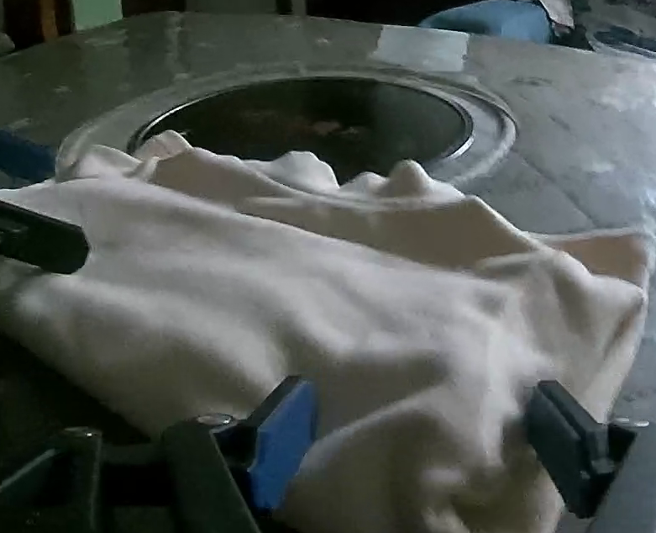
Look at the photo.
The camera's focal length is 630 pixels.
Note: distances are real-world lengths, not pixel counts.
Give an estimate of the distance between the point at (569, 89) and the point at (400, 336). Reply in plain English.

The segment joining the point at (569, 89) and the point at (400, 336) has a length of 375 mm.

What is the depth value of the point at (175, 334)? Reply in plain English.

Relative to the camera, the point at (175, 334) sits at a depth of 186 mm.

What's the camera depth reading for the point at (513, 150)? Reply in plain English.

From the lens, the point at (513, 150) is about 364 mm away.

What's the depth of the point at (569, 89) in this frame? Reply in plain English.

Measured from the camera, the point at (569, 89) is 469 mm away.

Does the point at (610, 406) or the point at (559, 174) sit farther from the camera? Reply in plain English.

In this photo, of the point at (610, 406) and the point at (559, 174), the more distant one is the point at (559, 174).

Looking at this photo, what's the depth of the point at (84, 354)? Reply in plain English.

The distance between the lens and the point at (84, 354) is 193 mm.

